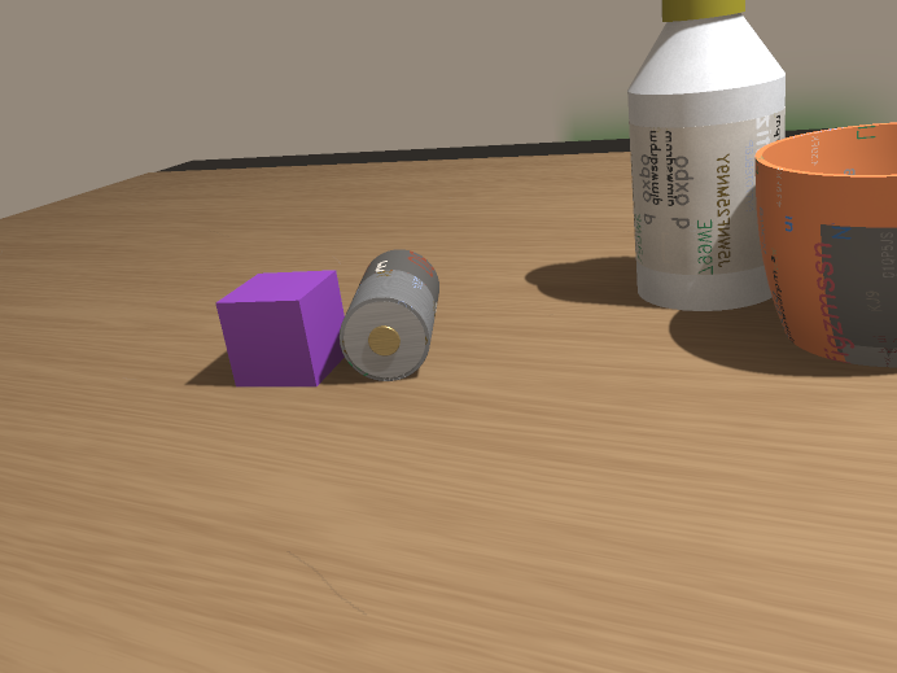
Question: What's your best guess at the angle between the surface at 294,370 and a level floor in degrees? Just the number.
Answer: 90

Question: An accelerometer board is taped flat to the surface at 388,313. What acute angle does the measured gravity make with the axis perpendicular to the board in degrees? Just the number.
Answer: 90

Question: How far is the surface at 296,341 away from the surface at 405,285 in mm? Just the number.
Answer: 45

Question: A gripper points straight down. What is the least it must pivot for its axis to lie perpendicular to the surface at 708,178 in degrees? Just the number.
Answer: 90

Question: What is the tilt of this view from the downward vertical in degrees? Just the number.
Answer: 69

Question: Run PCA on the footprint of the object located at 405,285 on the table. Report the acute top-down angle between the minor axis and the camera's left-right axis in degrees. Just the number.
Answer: 6

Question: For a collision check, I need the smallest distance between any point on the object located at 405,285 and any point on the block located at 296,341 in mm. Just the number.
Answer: 4

